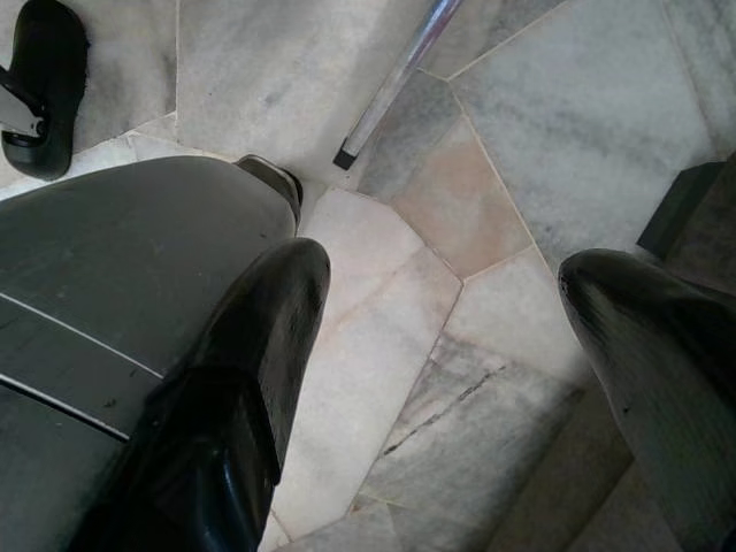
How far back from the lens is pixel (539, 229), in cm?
Approx. 60 cm
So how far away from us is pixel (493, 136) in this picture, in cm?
Approx. 56 cm
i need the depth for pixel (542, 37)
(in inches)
Approx. 21 in
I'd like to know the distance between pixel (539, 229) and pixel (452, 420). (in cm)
Approx. 30 cm
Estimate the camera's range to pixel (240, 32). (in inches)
Approx. 20 in
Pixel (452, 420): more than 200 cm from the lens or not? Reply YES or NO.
NO
